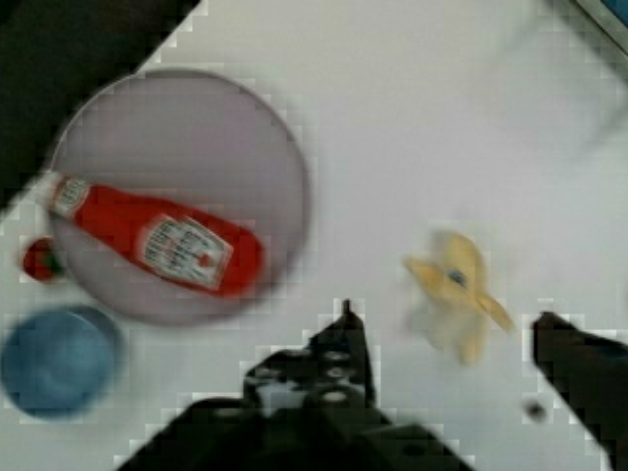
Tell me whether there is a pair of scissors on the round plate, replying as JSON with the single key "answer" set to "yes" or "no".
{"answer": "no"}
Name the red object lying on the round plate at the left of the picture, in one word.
Bottle
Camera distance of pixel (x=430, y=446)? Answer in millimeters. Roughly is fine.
85
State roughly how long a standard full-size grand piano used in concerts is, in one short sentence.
A concert grand piano is about 2.7 metres long.
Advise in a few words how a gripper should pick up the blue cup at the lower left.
Grip it gently by the rim.
